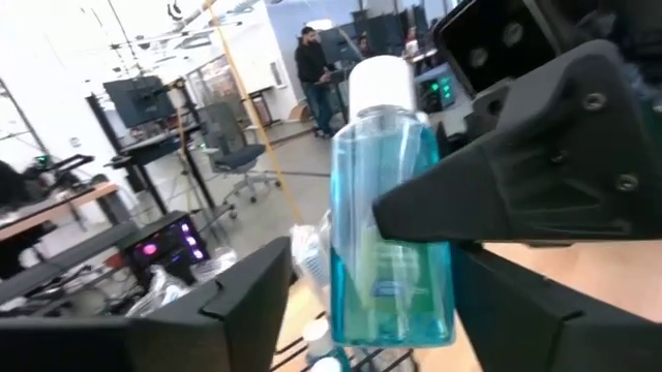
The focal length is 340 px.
So the gripper's too close to the white cap near x=383, y=75 — which way should it move in the image, up or down?
Answer: Down.
Is the small blue bottle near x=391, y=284 located up or down from the white cap near x=383, y=75, as seen in the picture?
Answer: Down.
In the direction the gripper is pointing, would moving 0.79 cm leave the fingertips short of the white cap near x=383, y=75? (Y/N)
Answer: Y.
